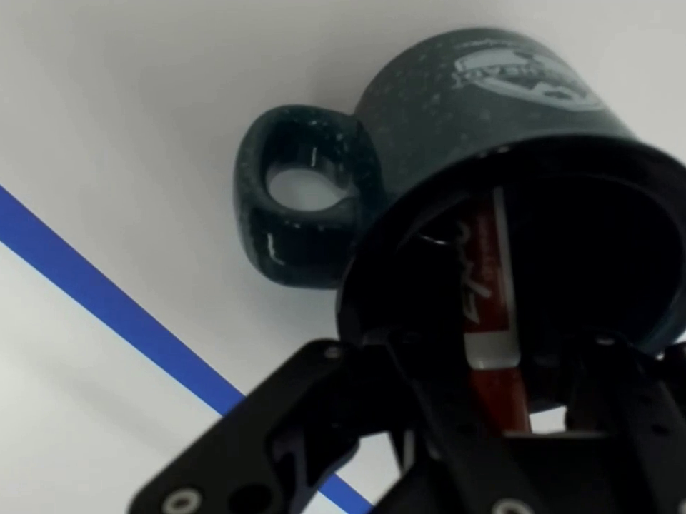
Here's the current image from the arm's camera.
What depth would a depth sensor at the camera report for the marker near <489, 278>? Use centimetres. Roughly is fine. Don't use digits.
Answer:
fifteen centimetres
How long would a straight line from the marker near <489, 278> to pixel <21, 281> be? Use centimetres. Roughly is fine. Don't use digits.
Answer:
twenty-two centimetres
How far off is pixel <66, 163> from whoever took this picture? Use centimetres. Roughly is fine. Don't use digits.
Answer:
twenty-one centimetres
